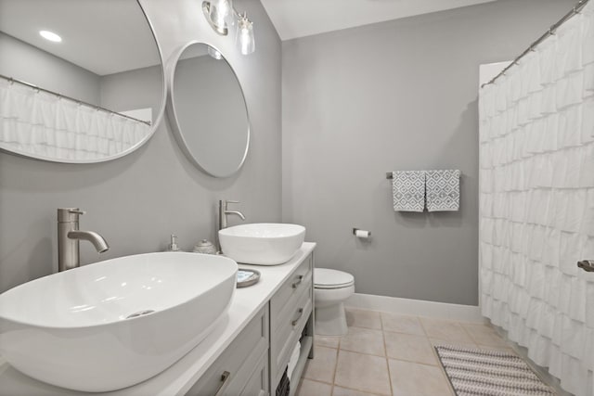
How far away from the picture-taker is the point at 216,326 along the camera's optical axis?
58 centimetres

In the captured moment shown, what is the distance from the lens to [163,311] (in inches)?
14.6

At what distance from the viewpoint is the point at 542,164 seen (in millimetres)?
1317

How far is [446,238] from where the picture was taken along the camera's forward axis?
208 cm

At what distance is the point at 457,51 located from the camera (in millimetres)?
2053

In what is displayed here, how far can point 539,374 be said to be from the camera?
1440 mm

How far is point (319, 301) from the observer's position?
1.81 meters

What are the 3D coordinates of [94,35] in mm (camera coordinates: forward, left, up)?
(761, 629, 504)

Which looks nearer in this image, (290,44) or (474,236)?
(474,236)

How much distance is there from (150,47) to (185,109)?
249 millimetres

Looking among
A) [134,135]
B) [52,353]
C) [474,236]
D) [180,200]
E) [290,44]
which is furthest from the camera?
[290,44]

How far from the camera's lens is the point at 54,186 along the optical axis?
648 millimetres

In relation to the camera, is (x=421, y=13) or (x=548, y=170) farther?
(x=421, y=13)

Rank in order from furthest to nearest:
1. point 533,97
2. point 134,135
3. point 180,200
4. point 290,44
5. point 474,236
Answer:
point 290,44 > point 474,236 > point 533,97 > point 180,200 > point 134,135

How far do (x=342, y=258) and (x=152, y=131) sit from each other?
1897 mm

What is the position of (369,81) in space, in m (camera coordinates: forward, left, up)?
(2.26, -0.67, 1.08)

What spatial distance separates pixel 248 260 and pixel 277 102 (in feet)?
5.76

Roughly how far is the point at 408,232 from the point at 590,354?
1212 mm

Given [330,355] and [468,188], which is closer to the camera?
[330,355]

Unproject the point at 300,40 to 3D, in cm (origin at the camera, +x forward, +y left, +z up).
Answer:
(244, -3, 157)

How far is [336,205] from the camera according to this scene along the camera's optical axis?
2344 mm

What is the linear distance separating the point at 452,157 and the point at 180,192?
2096 millimetres

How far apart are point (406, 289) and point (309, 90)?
2076mm
